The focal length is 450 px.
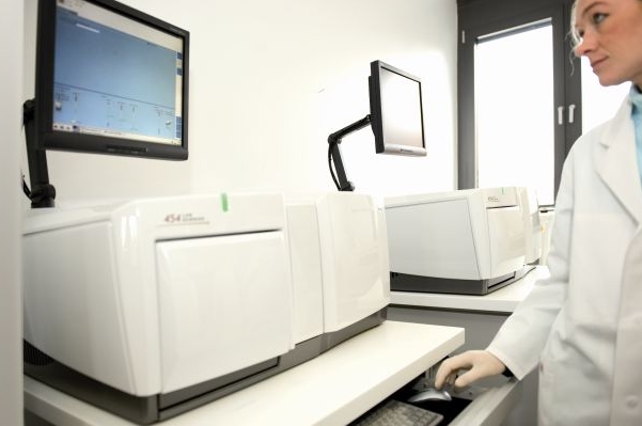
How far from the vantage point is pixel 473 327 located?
1.40m

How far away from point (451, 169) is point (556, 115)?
2.17 feet

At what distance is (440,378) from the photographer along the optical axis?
87 cm

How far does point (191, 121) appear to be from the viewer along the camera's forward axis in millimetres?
1297

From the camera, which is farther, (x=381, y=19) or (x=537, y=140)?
(x=537, y=140)

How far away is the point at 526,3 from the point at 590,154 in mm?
2264

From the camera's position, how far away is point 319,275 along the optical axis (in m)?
0.84

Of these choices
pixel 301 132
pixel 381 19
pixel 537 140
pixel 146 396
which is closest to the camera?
pixel 146 396

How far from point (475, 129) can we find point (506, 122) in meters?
0.21

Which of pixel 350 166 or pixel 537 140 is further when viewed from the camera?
pixel 537 140

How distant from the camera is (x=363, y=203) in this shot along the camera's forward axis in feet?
3.21

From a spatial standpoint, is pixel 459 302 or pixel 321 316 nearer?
pixel 321 316

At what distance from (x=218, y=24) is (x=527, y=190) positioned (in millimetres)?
1237

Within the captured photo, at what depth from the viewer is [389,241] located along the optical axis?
1504 millimetres

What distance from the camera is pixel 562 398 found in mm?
875

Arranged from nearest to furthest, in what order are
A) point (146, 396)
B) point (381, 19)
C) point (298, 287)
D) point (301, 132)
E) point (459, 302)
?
point (146, 396) → point (298, 287) → point (459, 302) → point (301, 132) → point (381, 19)

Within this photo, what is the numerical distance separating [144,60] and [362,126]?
0.64 meters

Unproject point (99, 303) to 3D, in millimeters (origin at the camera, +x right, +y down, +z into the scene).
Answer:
(-288, 118, 583)

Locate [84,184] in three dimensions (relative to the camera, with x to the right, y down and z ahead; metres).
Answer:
(-0.55, -0.07, 1.05)

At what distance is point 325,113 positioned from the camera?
71.1 inches

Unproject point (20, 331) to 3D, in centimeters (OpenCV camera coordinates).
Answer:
(-33, 13, 50)

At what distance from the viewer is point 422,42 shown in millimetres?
2559

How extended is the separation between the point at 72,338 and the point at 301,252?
38 centimetres
